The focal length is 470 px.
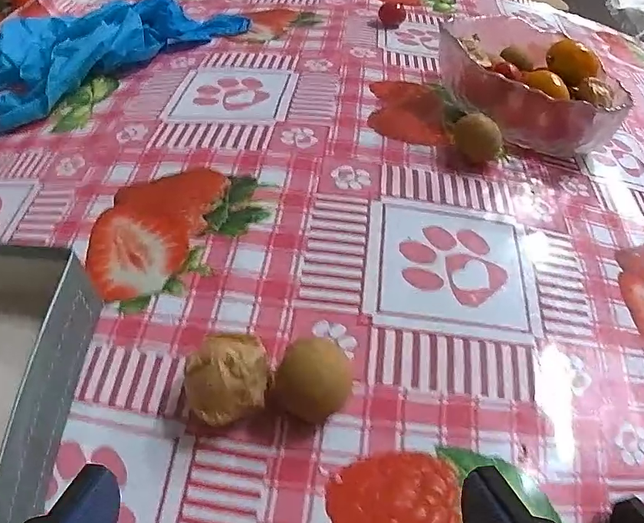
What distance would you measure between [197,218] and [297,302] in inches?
2.57

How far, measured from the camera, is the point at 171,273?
0.190 metres

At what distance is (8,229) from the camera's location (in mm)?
208

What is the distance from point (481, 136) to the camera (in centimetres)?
23.2

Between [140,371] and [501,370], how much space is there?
0.134 m

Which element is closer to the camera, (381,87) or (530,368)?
(530,368)

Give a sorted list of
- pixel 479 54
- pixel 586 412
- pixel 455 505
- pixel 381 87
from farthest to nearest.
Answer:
1. pixel 381 87
2. pixel 479 54
3. pixel 586 412
4. pixel 455 505

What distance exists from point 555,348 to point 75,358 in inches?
7.32

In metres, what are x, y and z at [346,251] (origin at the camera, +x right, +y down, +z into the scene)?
(0.011, -0.004, 0.200)

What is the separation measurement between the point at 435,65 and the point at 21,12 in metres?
0.375

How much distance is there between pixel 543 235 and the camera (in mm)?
214

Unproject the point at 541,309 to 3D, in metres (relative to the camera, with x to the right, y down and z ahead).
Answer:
(0.093, 0.017, 0.186)

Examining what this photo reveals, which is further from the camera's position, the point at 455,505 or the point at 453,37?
the point at 453,37

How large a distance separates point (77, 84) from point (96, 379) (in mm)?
233

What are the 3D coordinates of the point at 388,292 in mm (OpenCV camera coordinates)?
(26, 12, 187)

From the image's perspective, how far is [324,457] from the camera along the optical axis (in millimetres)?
143

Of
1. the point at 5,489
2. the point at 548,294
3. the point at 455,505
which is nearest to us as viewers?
the point at 5,489

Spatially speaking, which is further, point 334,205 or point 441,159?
point 441,159

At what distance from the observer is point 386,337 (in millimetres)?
174

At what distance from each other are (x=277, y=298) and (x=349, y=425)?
0.058m

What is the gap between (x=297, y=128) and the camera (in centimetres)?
25.6

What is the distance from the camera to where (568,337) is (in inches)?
6.97

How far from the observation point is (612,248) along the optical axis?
0.213 meters
